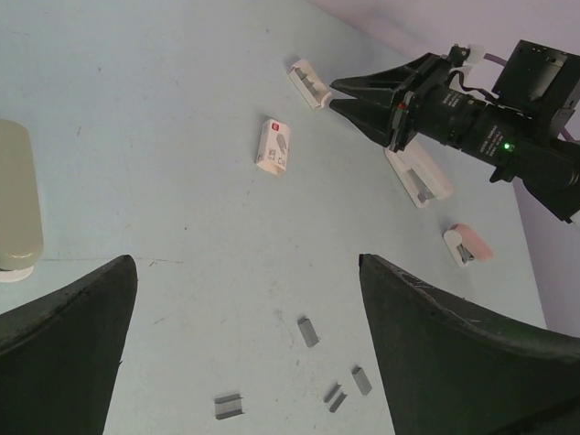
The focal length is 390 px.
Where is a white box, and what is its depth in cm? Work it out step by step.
Location: (274, 135)
Edge pixels: (269, 171), (279, 121)
Span in the image = √((279 − 269)² + (171 − 121)²) = 51 px
Real span ≈ 5.8 cm
Depth = focal length × real span / span in the image = 390 × 5.8 / 51 = 44.4 cm
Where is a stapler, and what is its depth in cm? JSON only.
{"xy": [428, 187], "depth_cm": 54.3}
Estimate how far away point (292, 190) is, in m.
0.447
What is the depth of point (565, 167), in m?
0.361
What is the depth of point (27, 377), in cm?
7.7
